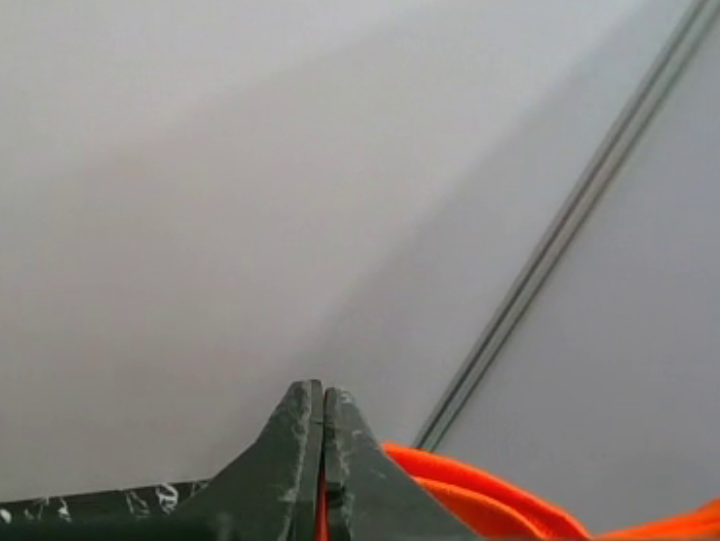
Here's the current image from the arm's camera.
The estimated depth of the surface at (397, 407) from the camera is 112 cm.
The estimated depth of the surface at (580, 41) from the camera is 86 cm.
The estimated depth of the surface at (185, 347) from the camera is 83 cm.
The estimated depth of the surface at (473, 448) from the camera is 115 cm.
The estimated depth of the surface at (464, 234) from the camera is 96 cm.
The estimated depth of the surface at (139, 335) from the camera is 78 cm.
